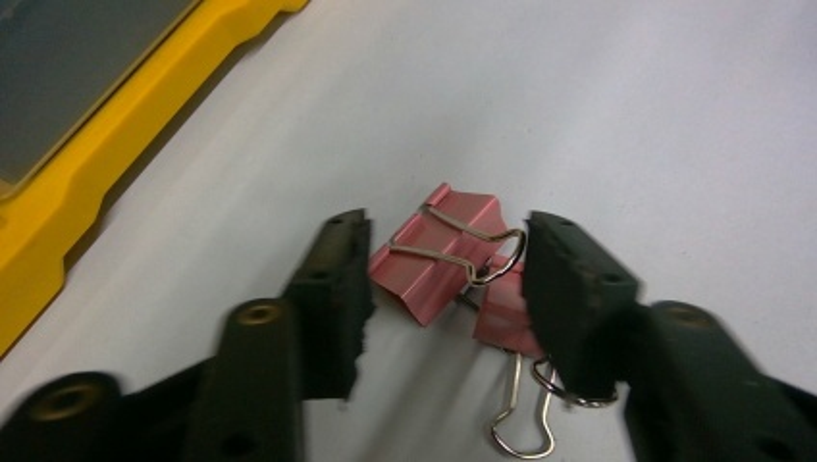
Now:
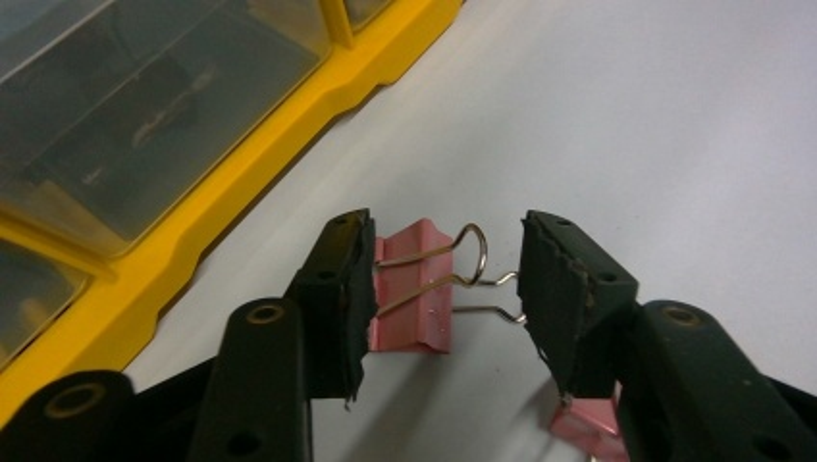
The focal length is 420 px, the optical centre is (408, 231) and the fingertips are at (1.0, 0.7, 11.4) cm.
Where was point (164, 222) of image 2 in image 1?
[54, 160]
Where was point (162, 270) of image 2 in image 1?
[59, 210]
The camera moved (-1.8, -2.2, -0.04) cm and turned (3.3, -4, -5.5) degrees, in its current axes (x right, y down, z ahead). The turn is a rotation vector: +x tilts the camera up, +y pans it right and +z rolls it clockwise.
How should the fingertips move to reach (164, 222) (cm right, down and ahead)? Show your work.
In image 1: (54, 160)
Lens distortion: small
Corrected for the turn = (54, 160) rotated by (-3.3, 4, 5.5) degrees = (111, 158)
Shift in y = 158 - 222 = -64 px
Pixels from centre = 158 - 231 = -73 px
Depth = (focal length × move down - pixels from centre × move ahead) / shift = (420 × (-2.2) - (-73) × (-0.04)) / (-64) = (-924 - 2.92) / (-64) = -926.92 / (-64) = 14.5 cm
Right of the camera = (x - centre x) × depth / focal length = (164 - 408) × 14.5 / 420 = -8.4 cm
Down from the camera = (y - centre y) × depth / focal length = (222 - 231) × 14.5 / 420 = -0.3 cm
Offset = (right, down, depth) - fingertips = (-8.4, -0.3, 14.5) - (1.0, 0.7, 11.4) = (-9.4, -1.0, 3.1) cm
Would closing now pinch that exact spot? no
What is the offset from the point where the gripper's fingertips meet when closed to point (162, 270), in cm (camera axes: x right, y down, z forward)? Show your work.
In image 1: (59, 210)
Lens distortion: small
Corrected for the turn = (59, 210) rotated by (-3.3, 4, 5.5) degrees = (109, 205)
Shift in y = 205 - 270 = -65 px
Pixels from centre = 205 - 231 = -26 px
Depth = (focal length × move down - pixels from centre × move ahead) / shift = (420 × (-2.2) - (-26) × (-0.04)) / (-65) = (-924 - 1.04) / (-65) = -925.04 / (-65) = 14.2 cm
Right of the camera = (x - centre x) × depth / focal length = (162 - 408) × 14.2 / 420 = -8.3 cm
Down from the camera = (y - centre y) × depth / focal length = (270 - 231) × 14.2 / 420 = 1.3 cm
Offset = (right, down, depth) - fingertips = (-8.3, 1.3, 14.2) - (1.0, 0.7, 11.4) = (-9.3, 0.6, 2.8) cm
Would closing now pinch that exact spot? no
